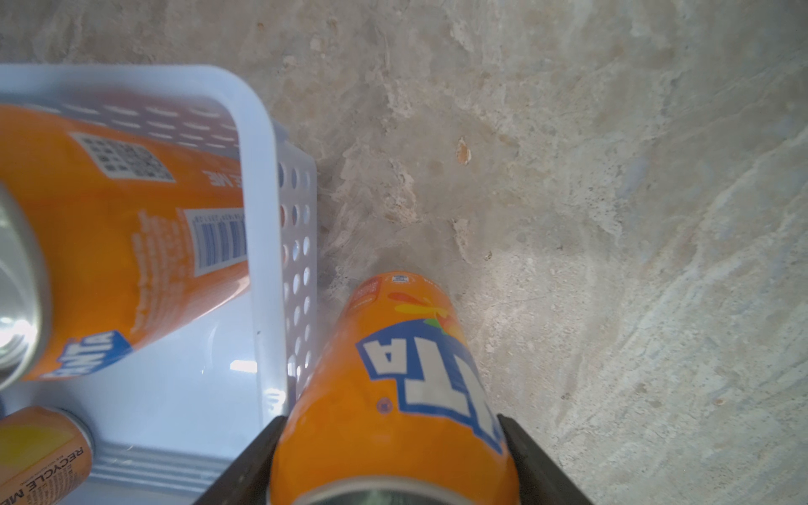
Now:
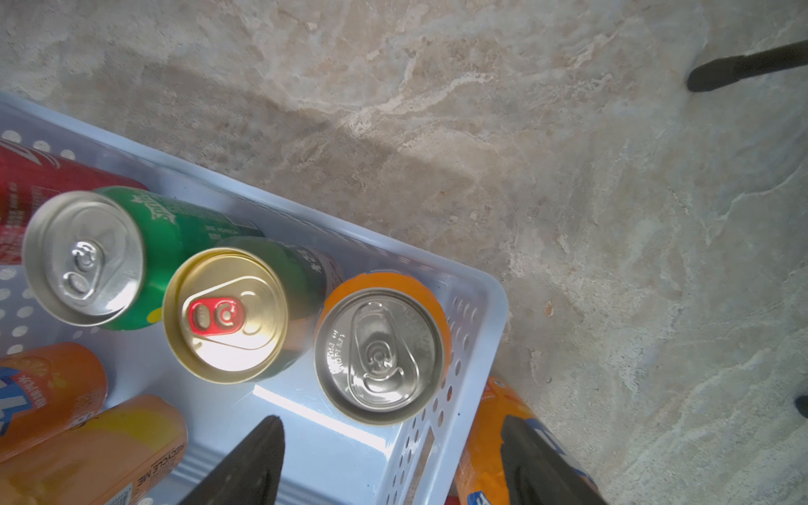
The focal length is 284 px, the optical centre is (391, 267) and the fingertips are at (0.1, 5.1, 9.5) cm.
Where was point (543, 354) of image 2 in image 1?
[470, 222]
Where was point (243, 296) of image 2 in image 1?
out of view
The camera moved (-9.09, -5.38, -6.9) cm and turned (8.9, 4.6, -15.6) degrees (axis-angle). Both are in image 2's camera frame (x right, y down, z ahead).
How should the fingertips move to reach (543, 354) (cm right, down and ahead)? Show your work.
Match in image 1: (470, 222)
Lens distortion: small
Corrected for the turn = (470, 222) rotated by (-8.9, -4.6, 15.6) degrees = (449, 286)
Shift in x = 449 − 543 = -94 px
Pixels from centre = 449 − 391 = 58 px
Depth = (focal length × move right − pixels from centre × move ahead) ÷ shift = (284 × (-9.09) − 58 × (-6.9)) ÷ (-94) = (-2581.56 − (-400.2)) ÷ (-94) = -2181.36 ÷ (-94) = 23.2 cm
Right of the camera ≈ 12.4 cm
Down from the camera ≈ 6.7 cm
From the fingertips = (right, down, depth) − fingertips = (12.4, 6.7, 23.2) − (0.1, 5.1, 9.5) = (12.3, 1.6, 13.7) cm
Between the fingers? no
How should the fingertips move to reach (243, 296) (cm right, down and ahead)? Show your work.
Match in image 1: out of view, so can't triangulate
Depth by eye ≈ 12.2 cm
Right of the camera = (x − centre x) × depth ÷ focal length = (243 − 391) × 12.2 ÷ 284 = -6.4 cm
Down from the camera = (y − centre y) × depth ÷ focal length = (296 − 267) × 12.2 ÷ 284 = 1.2 cm
From the fingertips = (right, down, depth) − fingertips = (-6.4, 1.2, 12.2) − (0.1, 5.1, 9.5) = (-6.5, -3.9, 2.7) cm
Between the fingers? no
